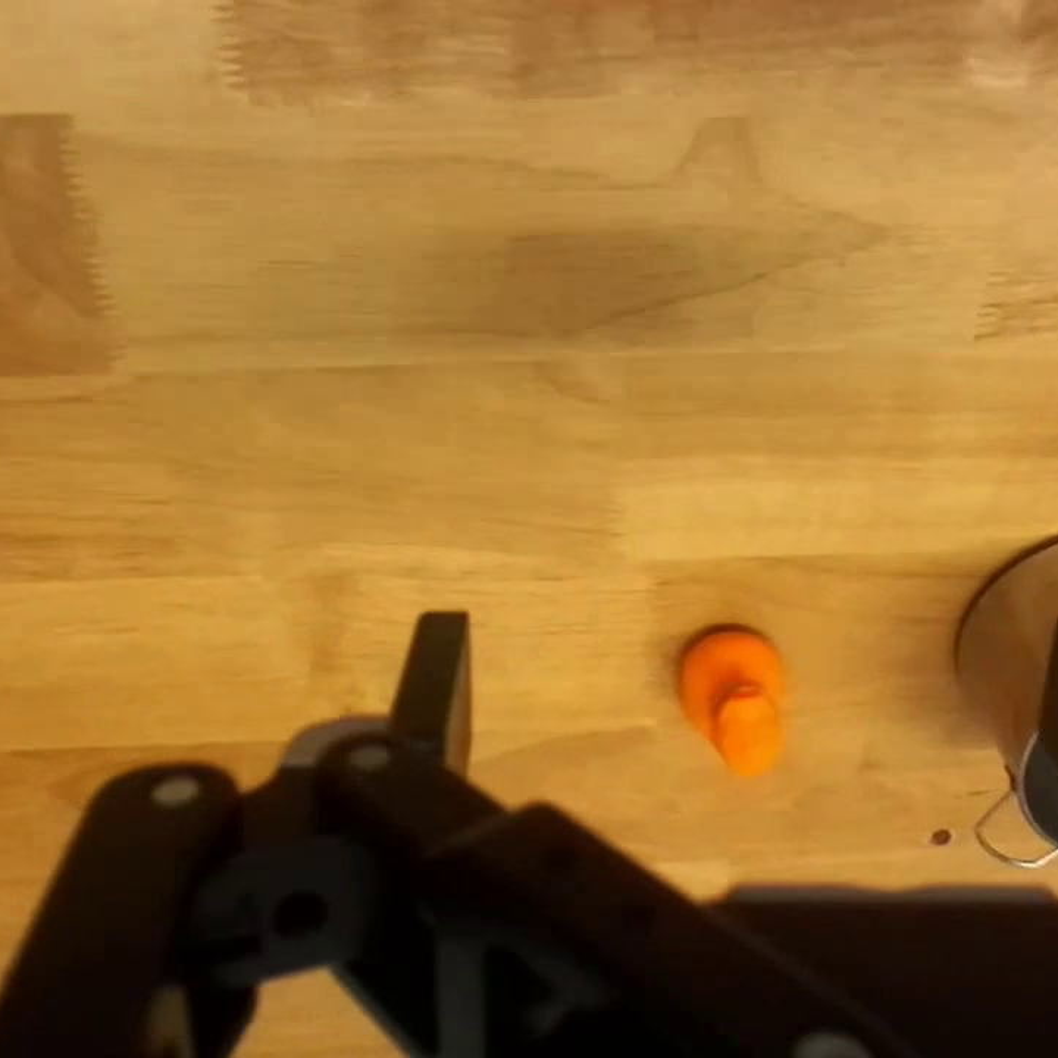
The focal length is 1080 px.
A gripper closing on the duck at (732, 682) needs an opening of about 3.8 centimeters.
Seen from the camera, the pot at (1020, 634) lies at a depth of 35.1 centimeters.
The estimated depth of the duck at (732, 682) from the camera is 37.3 centimeters.
